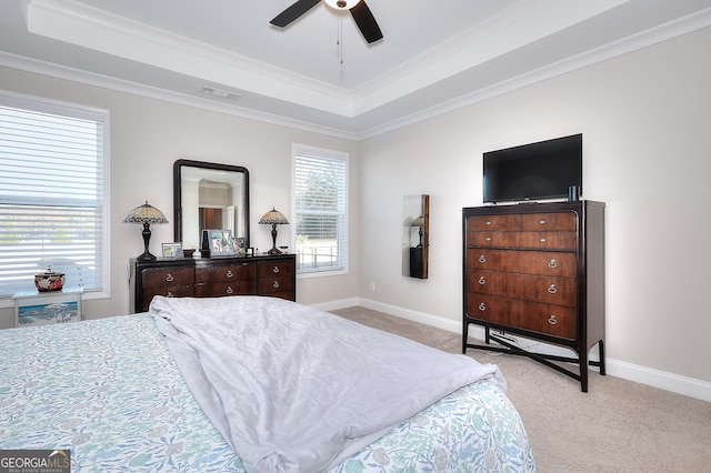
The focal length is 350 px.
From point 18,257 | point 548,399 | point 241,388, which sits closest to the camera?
point 241,388

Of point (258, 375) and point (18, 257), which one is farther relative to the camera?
point (18, 257)

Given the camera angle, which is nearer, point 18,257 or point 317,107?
point 18,257

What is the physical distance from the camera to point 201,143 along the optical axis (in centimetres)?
401

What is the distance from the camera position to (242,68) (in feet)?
12.0

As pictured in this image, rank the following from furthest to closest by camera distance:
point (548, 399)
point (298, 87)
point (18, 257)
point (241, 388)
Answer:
point (298, 87) → point (18, 257) → point (548, 399) → point (241, 388)

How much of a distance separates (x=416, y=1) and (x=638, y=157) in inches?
84.7

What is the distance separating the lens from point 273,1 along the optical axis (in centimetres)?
274

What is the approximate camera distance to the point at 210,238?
3898 millimetres

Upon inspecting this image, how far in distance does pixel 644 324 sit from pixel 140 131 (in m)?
4.95

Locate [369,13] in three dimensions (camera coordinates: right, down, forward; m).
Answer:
(0.09, -1.44, 2.25)

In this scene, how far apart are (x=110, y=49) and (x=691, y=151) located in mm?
4644

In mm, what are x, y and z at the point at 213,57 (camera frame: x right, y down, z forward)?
(-1418, -1796, 3471)

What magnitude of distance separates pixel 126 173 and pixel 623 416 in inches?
183

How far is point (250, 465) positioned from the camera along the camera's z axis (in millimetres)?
753

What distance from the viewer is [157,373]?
126 centimetres

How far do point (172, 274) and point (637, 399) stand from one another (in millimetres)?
3948

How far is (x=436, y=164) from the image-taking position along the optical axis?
4.29 m

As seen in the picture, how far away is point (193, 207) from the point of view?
393cm

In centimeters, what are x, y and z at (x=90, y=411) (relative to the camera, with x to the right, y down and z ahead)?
(-76, 50, 100)

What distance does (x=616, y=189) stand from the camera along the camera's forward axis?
9.43 ft

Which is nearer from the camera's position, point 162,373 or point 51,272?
point 162,373

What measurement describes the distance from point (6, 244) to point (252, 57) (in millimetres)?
2833
